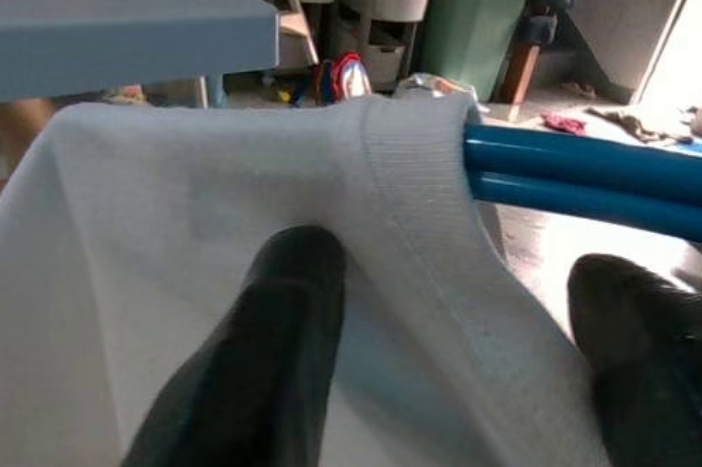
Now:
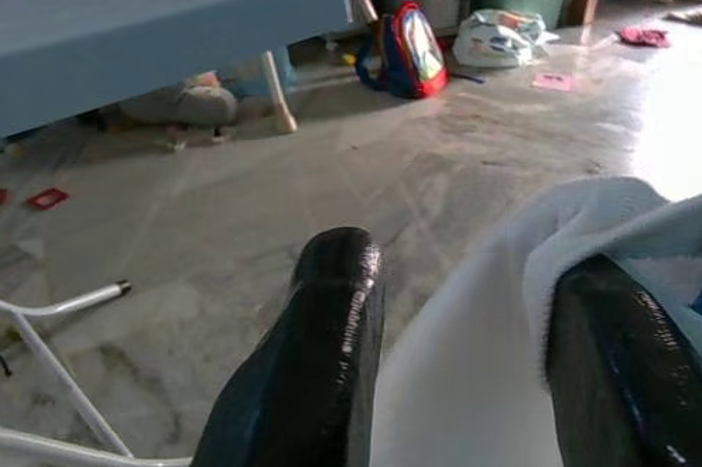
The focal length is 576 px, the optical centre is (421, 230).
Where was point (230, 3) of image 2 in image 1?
[157, 24]
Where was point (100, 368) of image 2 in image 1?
out of view
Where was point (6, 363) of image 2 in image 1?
out of view
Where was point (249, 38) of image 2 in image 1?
[170, 60]
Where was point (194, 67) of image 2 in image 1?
[107, 77]
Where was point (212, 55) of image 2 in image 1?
[128, 70]
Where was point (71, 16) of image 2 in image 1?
out of view
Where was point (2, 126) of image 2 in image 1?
out of view
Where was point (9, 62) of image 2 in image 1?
out of view
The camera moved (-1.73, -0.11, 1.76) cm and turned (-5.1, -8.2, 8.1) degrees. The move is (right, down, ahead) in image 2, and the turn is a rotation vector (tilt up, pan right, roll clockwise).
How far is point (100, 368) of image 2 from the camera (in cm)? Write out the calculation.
Match in image 1: out of view, so can't triangulate
Estimated depth: about 101.5 cm
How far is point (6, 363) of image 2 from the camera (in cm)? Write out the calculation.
Match in image 1: out of view, so can't triangulate
Estimated depth: about 100.2 cm
